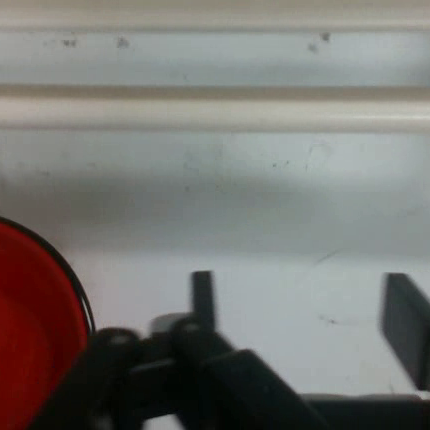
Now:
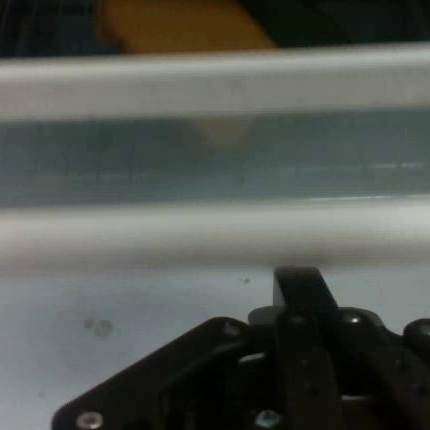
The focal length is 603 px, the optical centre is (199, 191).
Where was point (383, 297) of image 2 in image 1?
out of view
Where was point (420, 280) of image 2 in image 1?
out of view
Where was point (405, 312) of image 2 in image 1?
out of view
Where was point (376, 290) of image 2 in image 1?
out of view
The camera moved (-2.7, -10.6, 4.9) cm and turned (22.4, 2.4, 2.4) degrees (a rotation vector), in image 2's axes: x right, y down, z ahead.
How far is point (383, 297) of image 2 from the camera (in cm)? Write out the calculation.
In image 1: out of view, so can't triangulate
Estimated depth ~ 41.9 cm
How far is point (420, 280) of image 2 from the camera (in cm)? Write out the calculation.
In image 1: out of view, so can't triangulate
Estimated depth ~ 42.6 cm
